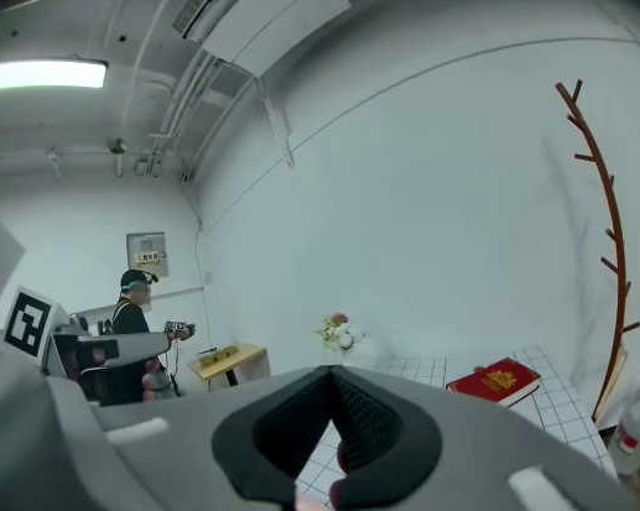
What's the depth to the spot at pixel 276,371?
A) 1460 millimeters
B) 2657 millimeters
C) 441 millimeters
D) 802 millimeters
A)
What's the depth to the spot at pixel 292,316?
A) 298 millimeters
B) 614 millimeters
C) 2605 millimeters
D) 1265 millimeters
D)
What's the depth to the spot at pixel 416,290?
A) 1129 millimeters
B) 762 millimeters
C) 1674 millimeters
B)
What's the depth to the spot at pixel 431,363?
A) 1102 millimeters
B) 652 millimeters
B)
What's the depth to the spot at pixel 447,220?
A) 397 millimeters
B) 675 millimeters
B)
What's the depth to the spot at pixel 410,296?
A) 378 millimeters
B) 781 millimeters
B)
